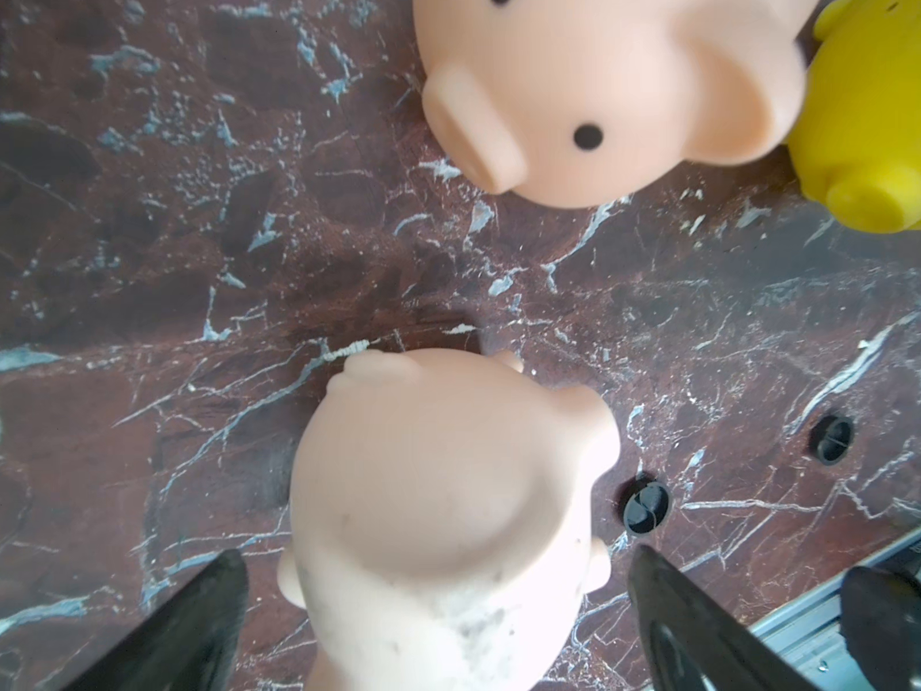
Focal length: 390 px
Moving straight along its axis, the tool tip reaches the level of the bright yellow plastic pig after 4.4 inches.
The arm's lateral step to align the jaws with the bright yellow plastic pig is 7.2 inches to the right.
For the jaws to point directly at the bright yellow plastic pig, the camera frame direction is up.
